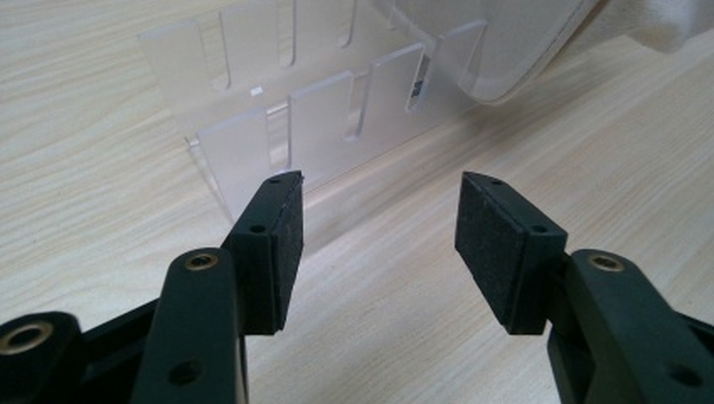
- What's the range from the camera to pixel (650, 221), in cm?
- Roughly 20.0 centimetres from the viewpoint.
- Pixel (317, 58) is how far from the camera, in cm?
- The depth is 21.6 centimetres.
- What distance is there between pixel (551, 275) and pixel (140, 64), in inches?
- Around 10.7 inches, point to point.
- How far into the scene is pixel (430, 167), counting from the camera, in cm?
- The camera is 21.1 centimetres from pixel (430, 167).
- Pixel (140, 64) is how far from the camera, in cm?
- Approximately 24.3 centimetres.
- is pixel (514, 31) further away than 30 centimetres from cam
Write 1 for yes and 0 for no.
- 0
